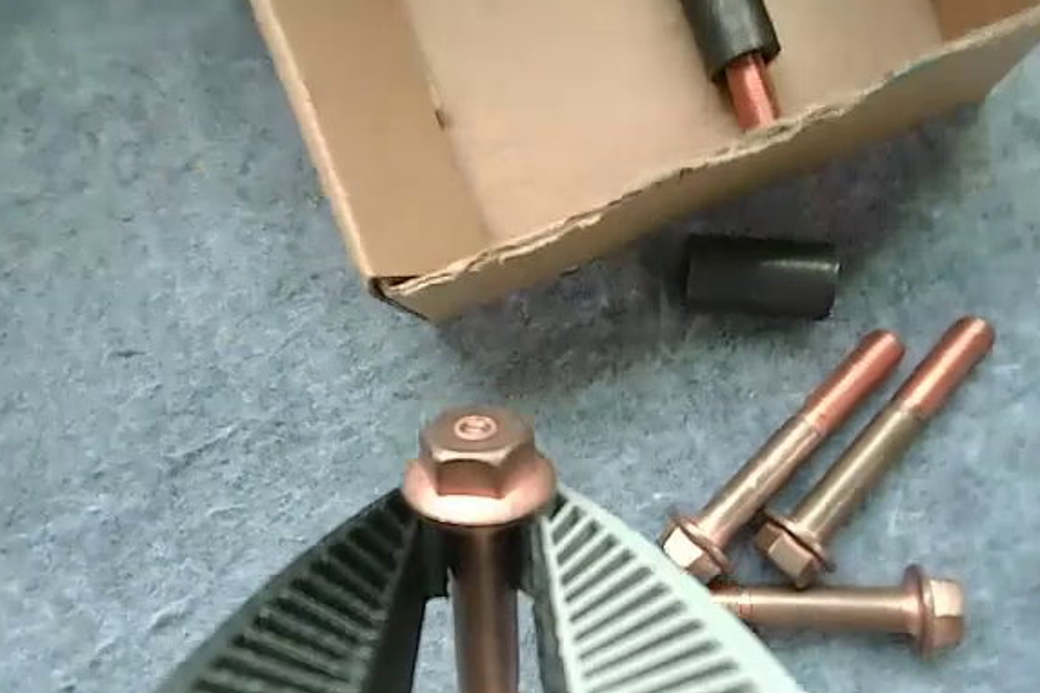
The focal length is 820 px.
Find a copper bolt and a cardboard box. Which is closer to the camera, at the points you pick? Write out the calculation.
Copper bolt: pixel (793, 542), depth ≈ 18.6 cm
Cardboard box: pixel (508, 106), depth ≈ 21.5 cm
Compare the depths: 18.6 < 21.5
Closer: copper bolt
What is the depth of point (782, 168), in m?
0.190
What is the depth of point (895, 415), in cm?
19.0
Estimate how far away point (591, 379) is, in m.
0.210
